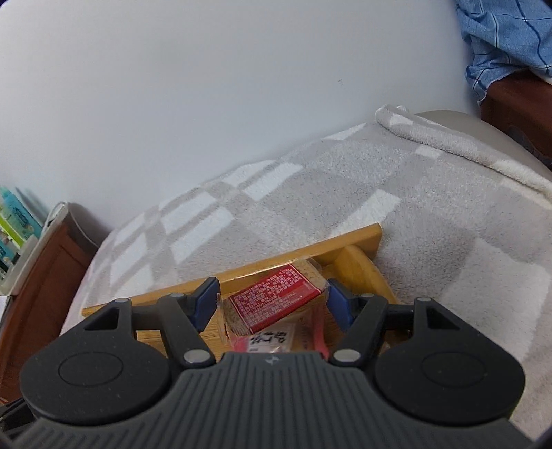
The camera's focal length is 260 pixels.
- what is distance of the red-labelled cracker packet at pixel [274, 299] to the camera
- About 0.133 metres
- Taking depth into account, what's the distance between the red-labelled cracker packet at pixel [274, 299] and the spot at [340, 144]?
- About 0.301 metres
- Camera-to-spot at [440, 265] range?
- About 0.162 metres
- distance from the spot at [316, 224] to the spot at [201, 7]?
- About 0.372 metres
